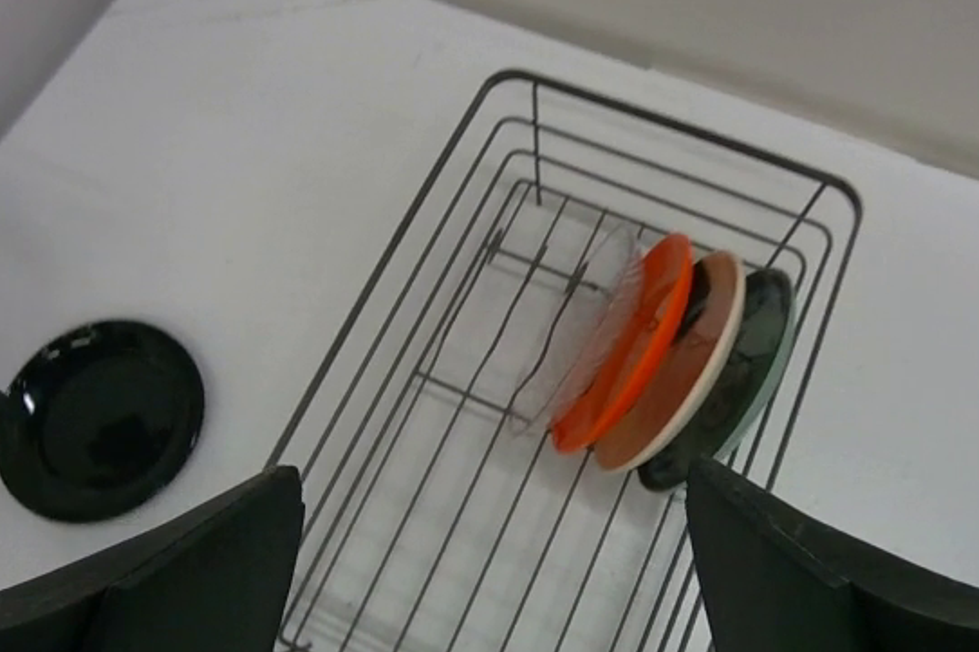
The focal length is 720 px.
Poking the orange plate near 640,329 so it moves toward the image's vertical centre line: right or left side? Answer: right
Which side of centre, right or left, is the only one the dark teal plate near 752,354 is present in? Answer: right
